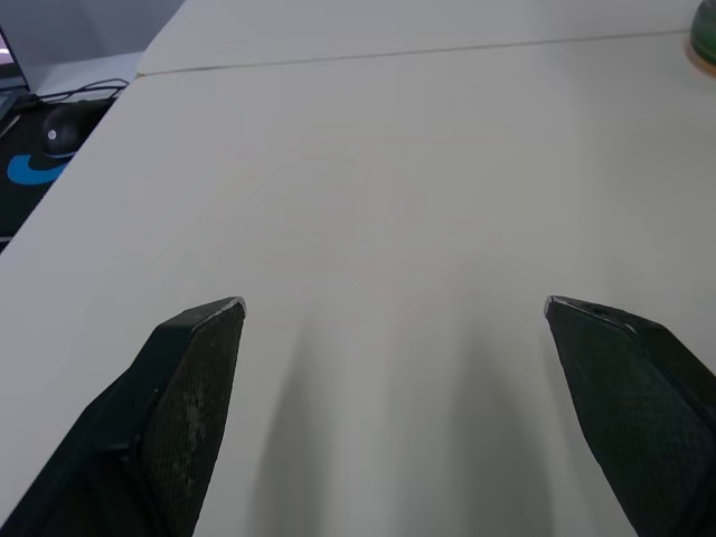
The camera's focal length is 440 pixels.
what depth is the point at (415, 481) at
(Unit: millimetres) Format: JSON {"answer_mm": 110}
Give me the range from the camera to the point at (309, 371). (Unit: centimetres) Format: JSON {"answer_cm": 13}
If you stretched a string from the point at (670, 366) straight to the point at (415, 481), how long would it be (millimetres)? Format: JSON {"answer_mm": 68}
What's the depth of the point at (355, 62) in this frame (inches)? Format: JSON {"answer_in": 10}
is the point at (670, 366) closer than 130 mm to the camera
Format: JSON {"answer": true}
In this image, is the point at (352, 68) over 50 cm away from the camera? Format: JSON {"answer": false}
